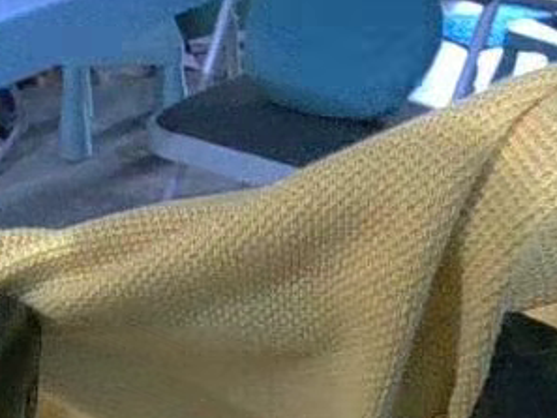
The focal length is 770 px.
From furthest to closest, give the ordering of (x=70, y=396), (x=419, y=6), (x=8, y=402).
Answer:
1. (x=419, y=6)
2. (x=70, y=396)
3. (x=8, y=402)

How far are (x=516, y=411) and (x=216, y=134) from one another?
3.374 ft

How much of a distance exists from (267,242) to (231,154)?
984 millimetres

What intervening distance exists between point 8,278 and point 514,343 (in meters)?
0.06

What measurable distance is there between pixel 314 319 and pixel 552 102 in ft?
0.11

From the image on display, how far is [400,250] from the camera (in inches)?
3.19

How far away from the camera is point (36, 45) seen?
0.48 m

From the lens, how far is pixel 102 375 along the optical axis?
0.10 metres

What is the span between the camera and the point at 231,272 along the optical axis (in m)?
0.08

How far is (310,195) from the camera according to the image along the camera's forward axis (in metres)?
0.08

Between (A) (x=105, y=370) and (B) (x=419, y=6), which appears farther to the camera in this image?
(B) (x=419, y=6)

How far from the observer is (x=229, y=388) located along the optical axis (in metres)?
0.10

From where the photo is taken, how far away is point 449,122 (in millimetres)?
80

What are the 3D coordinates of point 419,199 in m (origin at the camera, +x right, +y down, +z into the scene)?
(0.014, -0.001, 0.080)

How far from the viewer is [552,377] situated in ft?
0.27

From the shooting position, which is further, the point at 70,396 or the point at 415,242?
the point at 70,396

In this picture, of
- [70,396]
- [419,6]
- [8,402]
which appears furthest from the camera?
[419,6]

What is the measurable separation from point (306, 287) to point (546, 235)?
0.081 feet

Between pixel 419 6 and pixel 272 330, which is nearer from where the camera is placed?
pixel 272 330

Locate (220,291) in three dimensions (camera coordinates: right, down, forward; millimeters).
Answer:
(-7, 9, 86)

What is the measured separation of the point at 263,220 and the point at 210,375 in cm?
2.7

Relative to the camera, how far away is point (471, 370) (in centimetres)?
8.6

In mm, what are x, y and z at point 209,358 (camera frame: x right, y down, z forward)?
(-9, 19, 95)
